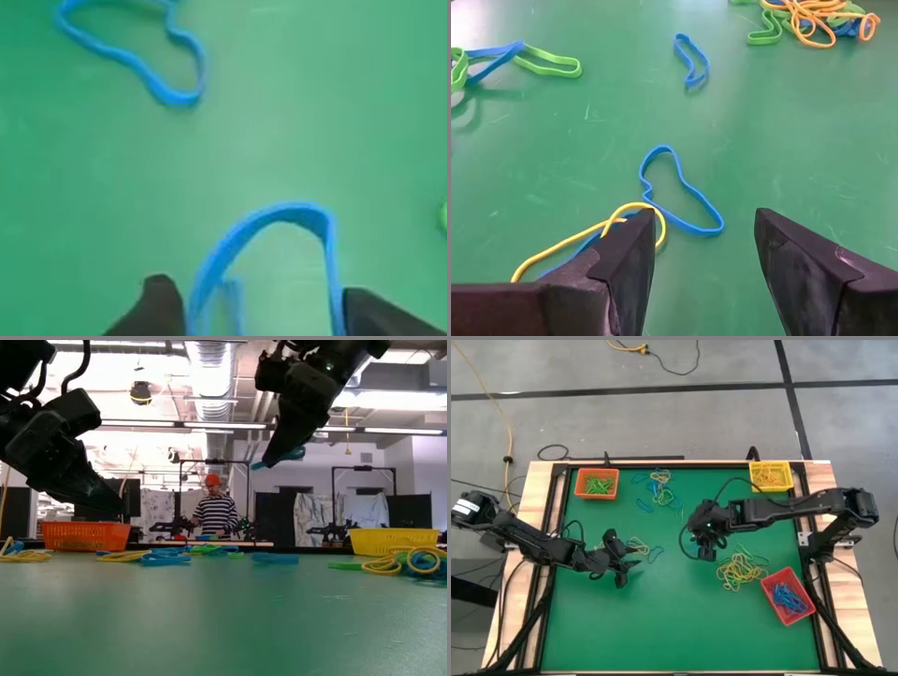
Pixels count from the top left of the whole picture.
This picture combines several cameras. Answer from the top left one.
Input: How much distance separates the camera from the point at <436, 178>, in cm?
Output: 26.0 cm or so.
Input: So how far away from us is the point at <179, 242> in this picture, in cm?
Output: Estimated at 24.2 cm.
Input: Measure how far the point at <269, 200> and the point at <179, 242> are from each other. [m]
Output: Roughly 0.040 m.
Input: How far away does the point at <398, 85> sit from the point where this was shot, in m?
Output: Approximately 0.272 m.
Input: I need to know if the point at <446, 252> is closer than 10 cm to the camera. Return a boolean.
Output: False
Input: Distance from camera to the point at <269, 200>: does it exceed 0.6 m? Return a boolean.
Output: False
